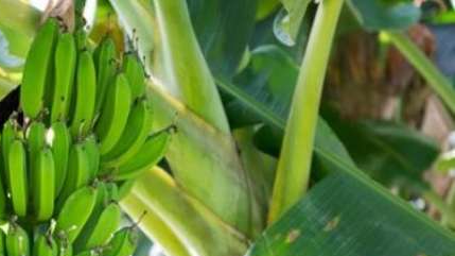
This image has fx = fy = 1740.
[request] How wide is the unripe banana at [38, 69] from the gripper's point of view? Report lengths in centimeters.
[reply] 4.2 centimeters
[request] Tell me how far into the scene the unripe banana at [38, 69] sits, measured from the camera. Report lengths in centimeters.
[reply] 267.1 centimeters
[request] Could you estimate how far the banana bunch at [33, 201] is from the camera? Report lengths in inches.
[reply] 103.4 inches
